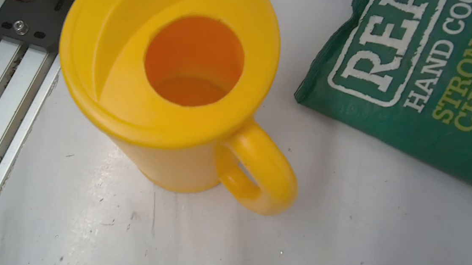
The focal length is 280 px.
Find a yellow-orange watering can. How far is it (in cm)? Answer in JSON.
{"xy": [171, 35], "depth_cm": 12.9}
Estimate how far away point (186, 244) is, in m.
0.204
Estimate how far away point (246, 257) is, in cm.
19.9
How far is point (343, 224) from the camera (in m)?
0.203
